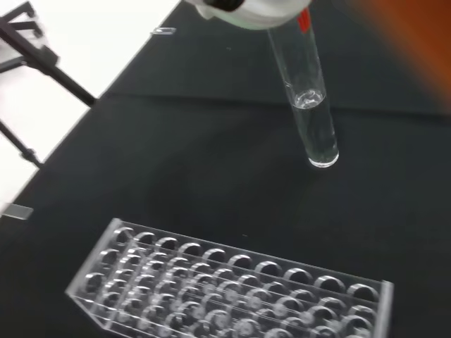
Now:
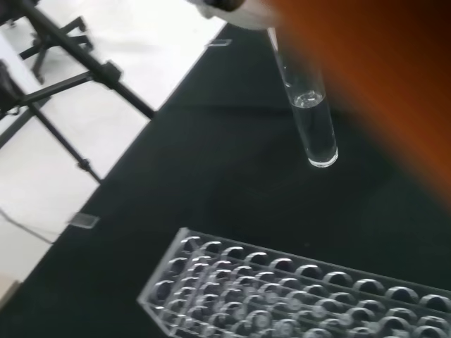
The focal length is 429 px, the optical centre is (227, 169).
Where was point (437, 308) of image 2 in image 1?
[365, 297]
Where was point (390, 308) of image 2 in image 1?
[321, 298]
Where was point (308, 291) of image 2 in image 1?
[243, 281]
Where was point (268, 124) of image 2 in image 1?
[212, 115]
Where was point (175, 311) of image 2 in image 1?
[106, 304]
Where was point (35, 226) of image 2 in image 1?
out of view
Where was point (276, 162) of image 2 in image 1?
[218, 153]
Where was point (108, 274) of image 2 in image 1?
[39, 268]
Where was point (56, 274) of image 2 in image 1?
out of view
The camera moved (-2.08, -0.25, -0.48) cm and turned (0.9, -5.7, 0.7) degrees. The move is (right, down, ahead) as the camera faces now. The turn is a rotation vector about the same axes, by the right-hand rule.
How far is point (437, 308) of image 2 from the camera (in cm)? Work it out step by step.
Same point in image 1: (365, 297)
Lens distortion: small
With the camera's turn undone = (365, 297) rotated by (-0.9, 5.7, -0.7) degrees = (416, 307)
Parallax in x = 416 - 437 = -21 px
Pixels from centre = 416 - 227 = 189 px
Depth = (focal length * move right - pixels from centre * move ahead) / parallax = (429 * (-2.08) - 189 * (-0.48)) / (-21) = (-892.32 - (-90.72)) / (-21) = -801.6 / (-21) = 38.2 cm
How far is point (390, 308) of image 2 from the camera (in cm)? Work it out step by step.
Same point in image 1: (321, 298)
Lens distortion: small
With the camera's turn undone = (321, 298) rotated by (-0.9, 5.7, -0.7) degrees = (369, 308)
Parallax in x = 369 - 390 = -21 px
Pixels from centre = 369 - 227 = 142 px
Depth = (focal length * move right - pixels from centre * move ahead) / parallax = (429 * (-2.08) - 142 * (-0.48)) / (-21) = (-892.32 - (-68.16)) / (-21) = -824.16 / (-21) = 39.2 cm
